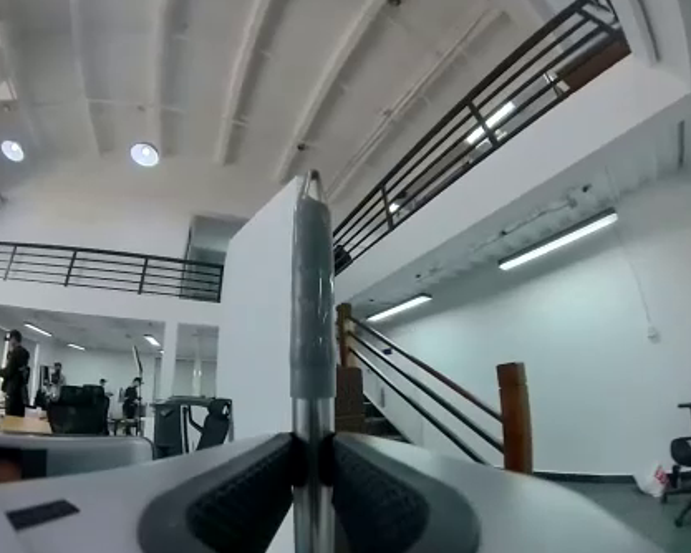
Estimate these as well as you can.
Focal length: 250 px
the point at (153, 123) depth from viewpoint: 3.98 m
the point at (227, 85) depth from viewpoint: 3.84 m
the point at (158, 323) depth from viewpoint: 3.93 m
the point at (529, 270) depth from viewpoint: 2.46 m
the point at (546, 290) depth from viewpoint: 2.27 m
the point at (507, 403) depth from viewpoint: 1.33 m
the point at (189, 322) depth: 4.13 m
